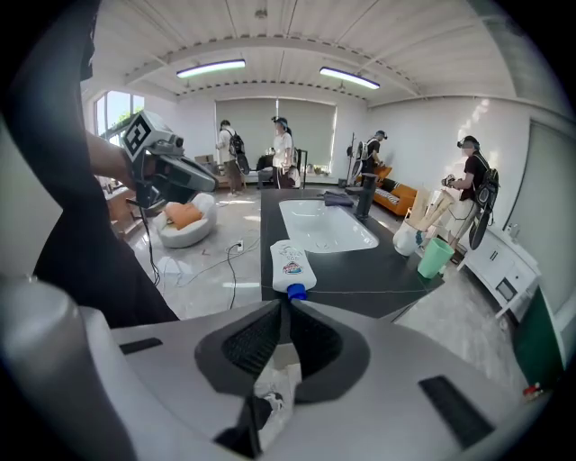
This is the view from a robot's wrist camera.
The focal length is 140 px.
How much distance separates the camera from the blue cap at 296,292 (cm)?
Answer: About 20 centimeters
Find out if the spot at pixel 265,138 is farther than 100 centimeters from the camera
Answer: Yes
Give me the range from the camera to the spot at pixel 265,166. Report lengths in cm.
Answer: About 357 centimeters
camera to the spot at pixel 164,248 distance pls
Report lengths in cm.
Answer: About 141 centimeters
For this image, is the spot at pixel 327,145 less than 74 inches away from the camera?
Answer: No
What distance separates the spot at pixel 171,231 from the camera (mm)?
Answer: About 1355 millimeters
